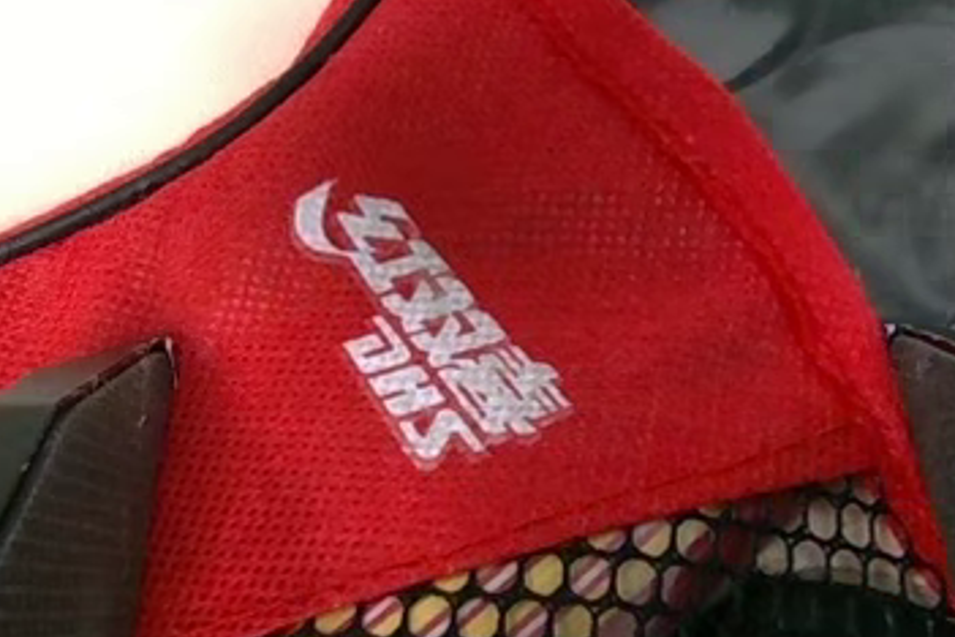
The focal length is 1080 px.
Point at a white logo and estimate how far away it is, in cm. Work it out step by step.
Position in the image: (431, 325)
Endpoints: (353, 198), (499, 443)
Size in pixels = √((499 - 353)² + (443 - 198)²) = 285 px
Actual size ≈ 2.9 cm
Distance = focal length × actual size / size in pixels = 1080 × 2.9 / 285 = 11.0 cm
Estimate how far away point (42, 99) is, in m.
0.13
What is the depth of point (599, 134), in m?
0.11
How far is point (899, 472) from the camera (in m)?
0.10
